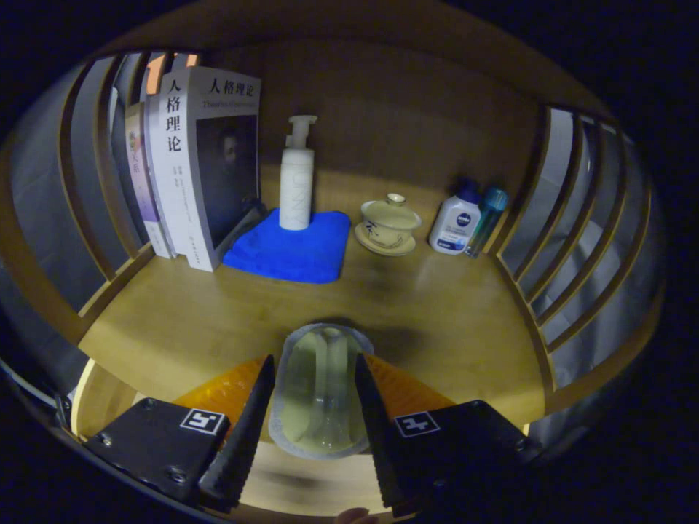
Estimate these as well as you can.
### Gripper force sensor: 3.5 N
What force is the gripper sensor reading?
The gripper force sensor reads 3.5 N.

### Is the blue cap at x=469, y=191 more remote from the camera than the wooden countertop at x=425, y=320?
Yes.

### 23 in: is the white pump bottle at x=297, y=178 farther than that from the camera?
No.

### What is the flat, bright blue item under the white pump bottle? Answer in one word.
Cloth

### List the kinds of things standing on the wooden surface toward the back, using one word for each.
Books, bottles, cloth, cup, saucer

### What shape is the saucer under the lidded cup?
Round

